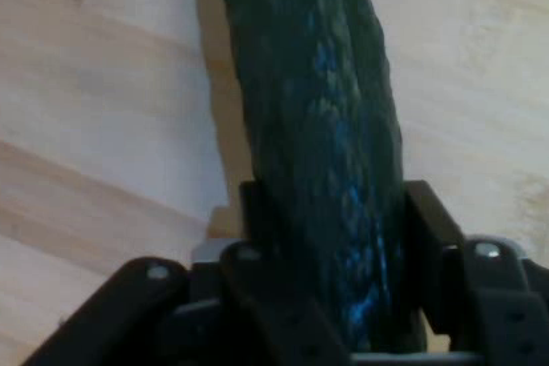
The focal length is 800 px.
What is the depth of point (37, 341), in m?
0.218
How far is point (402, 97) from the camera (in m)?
0.239
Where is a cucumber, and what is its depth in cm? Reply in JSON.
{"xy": [315, 91], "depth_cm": 16.5}
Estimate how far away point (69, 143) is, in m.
0.236
